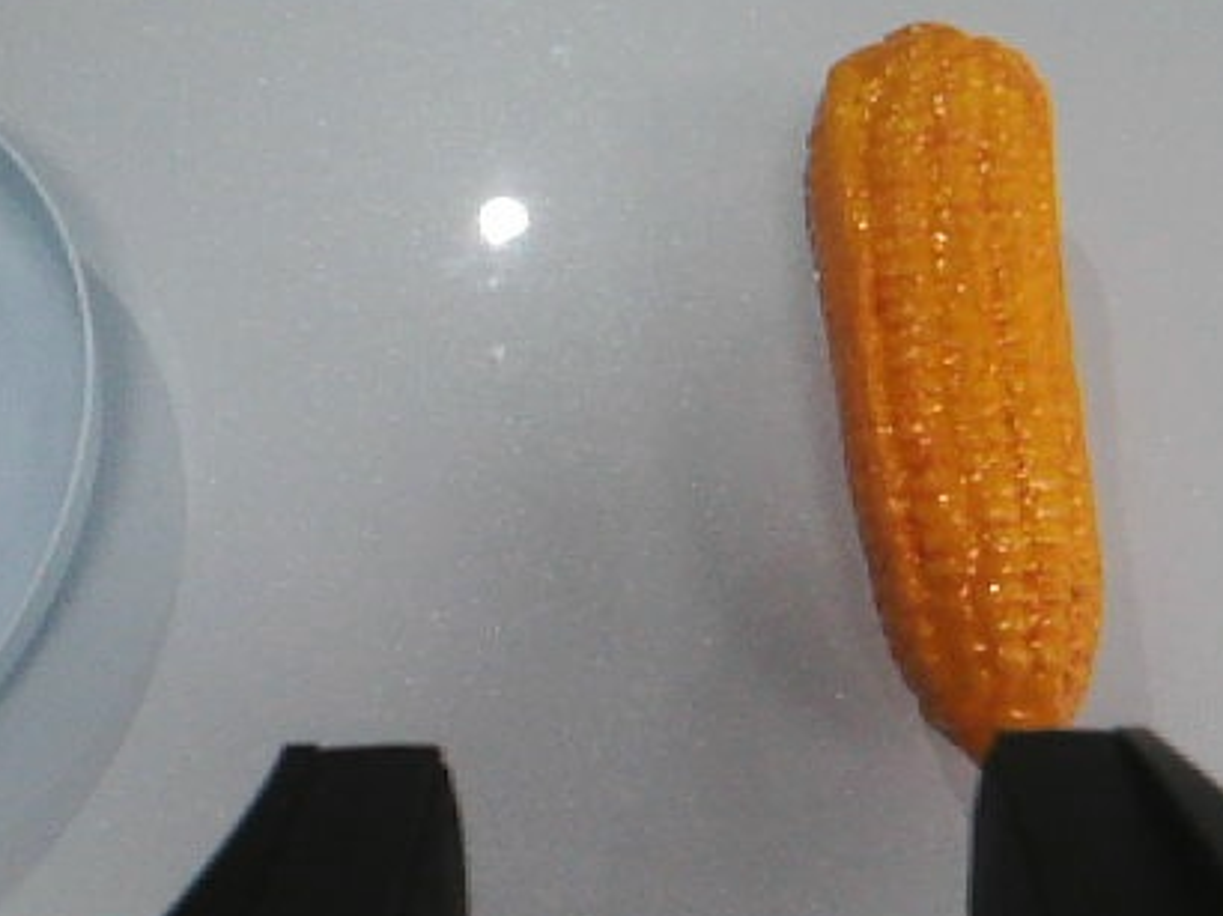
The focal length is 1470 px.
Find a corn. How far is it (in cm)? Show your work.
Position in the image: (926, 183)
Edges: (839, 403), (1076, 376)
Span in the image = √((1076 − 839)² + (403 − 376)²) = 239 px
True span ≈ 4.0 cm
Distance from the camera = focal length × true span ÷ span in the image = 1470 × 4.0 ÷ 239 = 24.6 cm
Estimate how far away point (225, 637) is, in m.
0.287
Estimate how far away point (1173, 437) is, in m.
0.280
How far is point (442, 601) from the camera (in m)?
0.285
